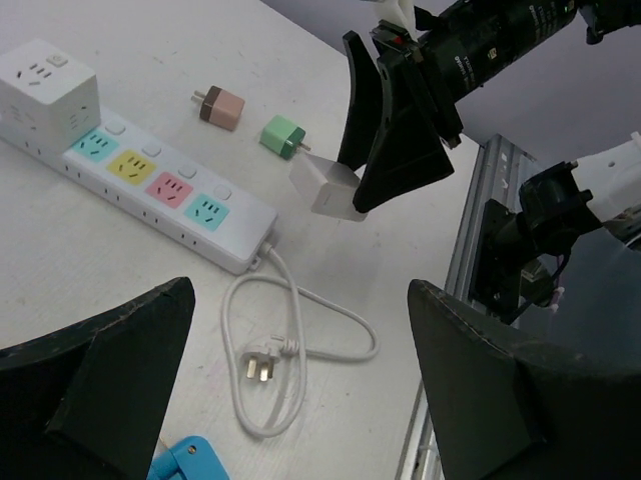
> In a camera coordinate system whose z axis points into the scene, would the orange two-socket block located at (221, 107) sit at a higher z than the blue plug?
yes
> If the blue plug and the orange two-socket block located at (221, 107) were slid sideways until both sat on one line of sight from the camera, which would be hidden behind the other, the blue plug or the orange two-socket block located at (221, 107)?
the orange two-socket block
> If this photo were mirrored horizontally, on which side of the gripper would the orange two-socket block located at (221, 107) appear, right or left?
right
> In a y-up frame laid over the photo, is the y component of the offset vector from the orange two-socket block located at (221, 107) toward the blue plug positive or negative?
negative
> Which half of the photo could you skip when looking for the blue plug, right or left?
right
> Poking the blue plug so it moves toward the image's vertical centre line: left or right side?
left
